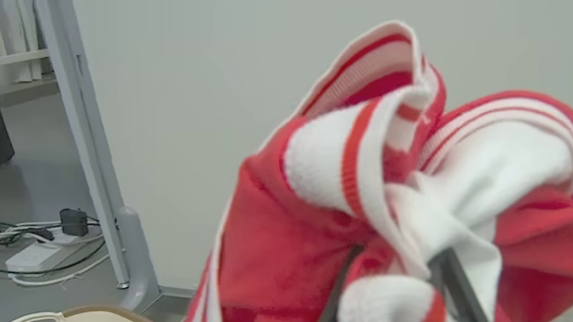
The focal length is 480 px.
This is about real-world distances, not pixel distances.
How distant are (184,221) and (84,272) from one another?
51.0 centimetres

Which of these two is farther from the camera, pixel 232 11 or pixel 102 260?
pixel 102 260

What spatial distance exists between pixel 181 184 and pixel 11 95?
3.13 m

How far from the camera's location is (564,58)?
57.2 centimetres

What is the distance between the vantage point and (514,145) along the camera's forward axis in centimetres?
10.7

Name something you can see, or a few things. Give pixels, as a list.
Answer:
- garment (274, 267)

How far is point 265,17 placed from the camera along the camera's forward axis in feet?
2.40

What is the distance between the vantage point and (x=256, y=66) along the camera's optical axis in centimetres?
76.2

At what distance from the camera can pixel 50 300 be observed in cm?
119.6

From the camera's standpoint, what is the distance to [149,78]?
849 millimetres

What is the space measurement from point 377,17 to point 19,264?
1118mm

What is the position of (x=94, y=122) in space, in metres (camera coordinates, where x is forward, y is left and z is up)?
(0.932, 0.314, 0.061)

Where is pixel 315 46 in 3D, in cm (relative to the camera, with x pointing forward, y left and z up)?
(71.4, -4.3, 16.0)

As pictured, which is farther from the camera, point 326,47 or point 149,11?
point 149,11

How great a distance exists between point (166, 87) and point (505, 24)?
52.3 centimetres

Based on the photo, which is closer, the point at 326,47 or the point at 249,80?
the point at 326,47

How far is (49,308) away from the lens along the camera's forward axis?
3.822ft

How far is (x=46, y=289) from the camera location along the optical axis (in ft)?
4.11
